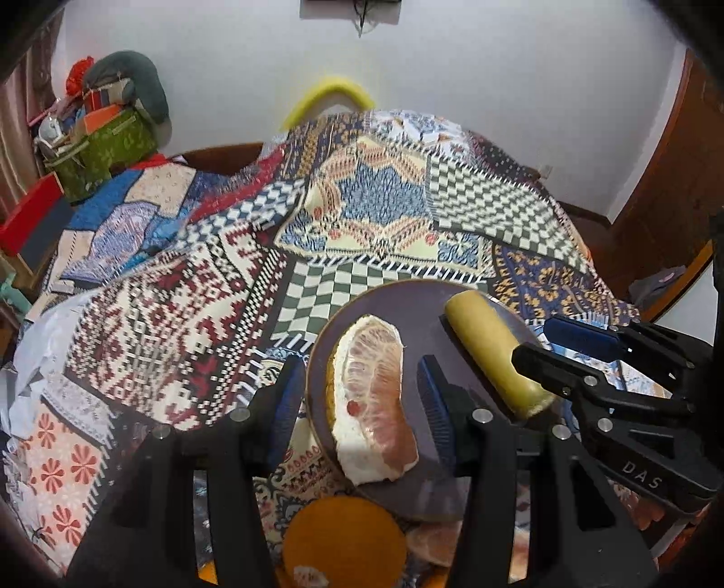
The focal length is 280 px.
Along the viewing direction, how far away is the point at (259, 399)? 0.087 meters
At what distance from the camera does the point at (255, 206) appear? 0.338 meters
Which is the more distant of the point at (493, 196) and the peeled citrus wedge near (376, 398)? the point at (493, 196)
i need the depth for the point at (299, 153) 0.431 meters
please estimate depth for the point at (380, 467) 0.137 meters
Report the depth value at the point at (331, 74). 0.951 meters
